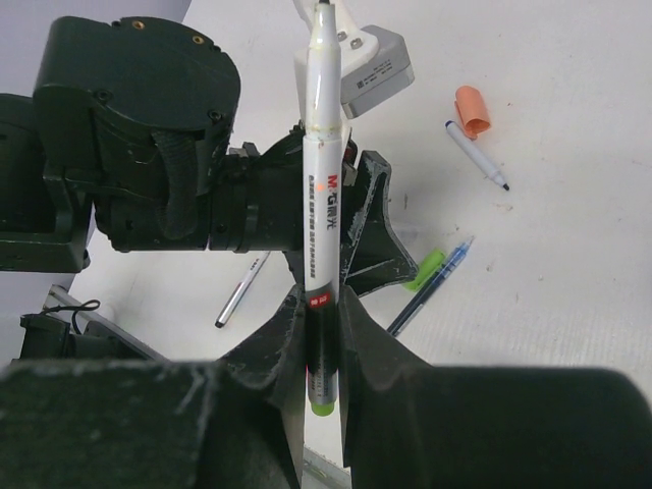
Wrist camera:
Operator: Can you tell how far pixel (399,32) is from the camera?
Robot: 42.9 centimeters
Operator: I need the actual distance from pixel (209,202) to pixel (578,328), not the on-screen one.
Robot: 24.3 centimeters
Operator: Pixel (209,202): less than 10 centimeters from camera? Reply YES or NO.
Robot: NO
